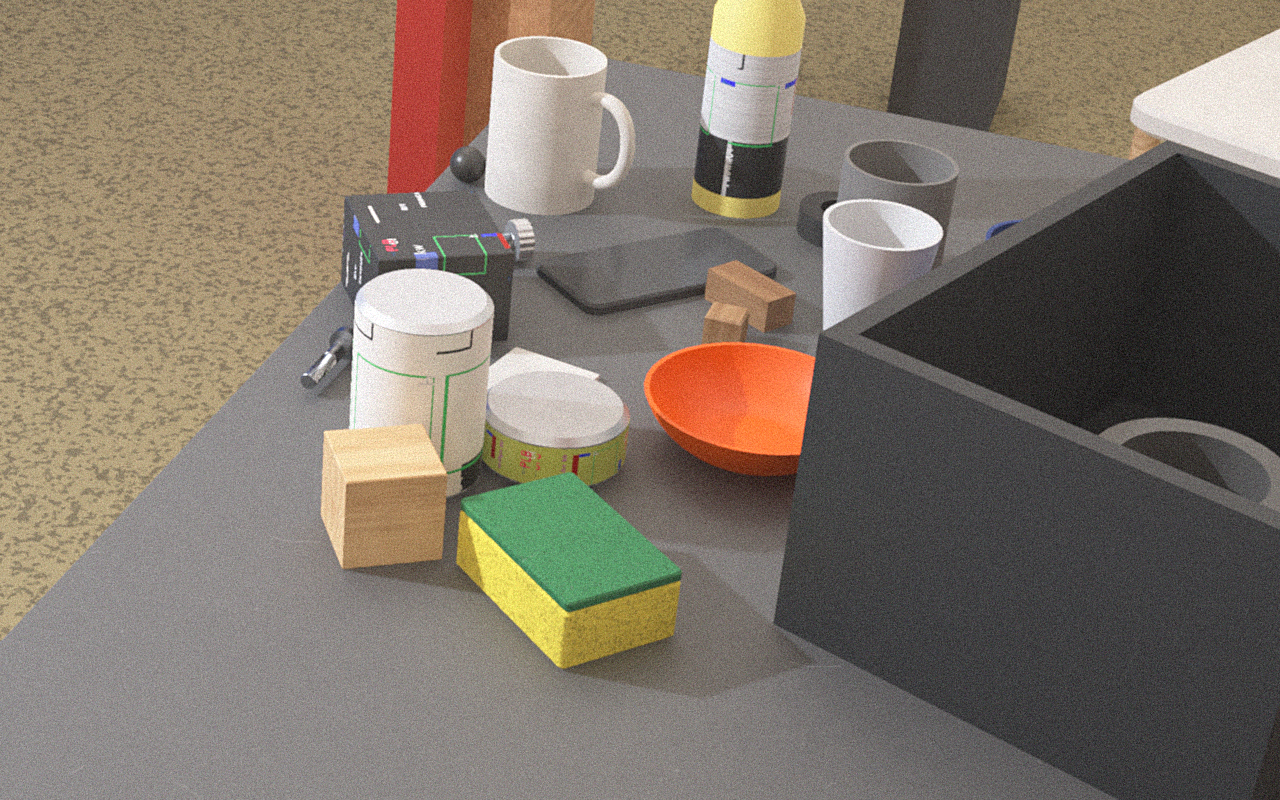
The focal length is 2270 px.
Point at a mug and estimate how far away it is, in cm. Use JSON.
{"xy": [551, 126], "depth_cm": 155.8}
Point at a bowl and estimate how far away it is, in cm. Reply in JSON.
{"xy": [734, 404], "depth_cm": 136.3}
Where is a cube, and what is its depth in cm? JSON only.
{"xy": [725, 324], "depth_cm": 142.2}
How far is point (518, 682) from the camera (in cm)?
110.7
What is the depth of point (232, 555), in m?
1.18
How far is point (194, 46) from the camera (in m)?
3.52
